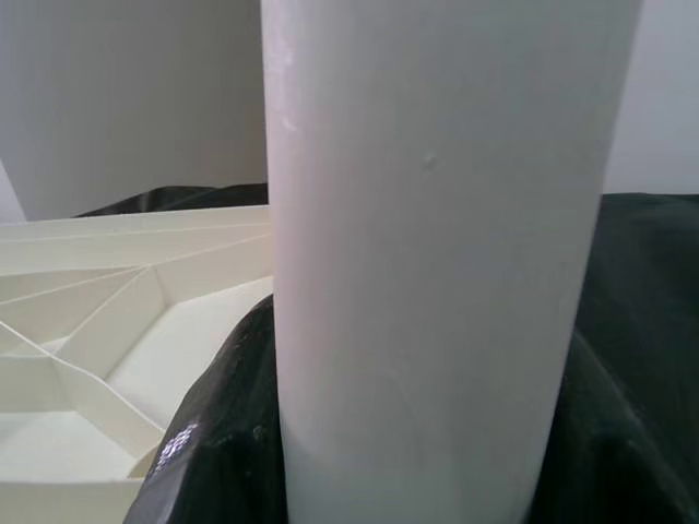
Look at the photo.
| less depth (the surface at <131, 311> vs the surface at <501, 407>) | The surface at <501, 407> |
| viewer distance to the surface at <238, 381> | 6.1 cm |
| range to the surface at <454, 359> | 5.4 cm |
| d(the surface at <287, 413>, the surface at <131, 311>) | 24.0 cm |
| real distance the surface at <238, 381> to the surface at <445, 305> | 3.0 cm |
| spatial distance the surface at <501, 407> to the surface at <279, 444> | 3.0 cm |
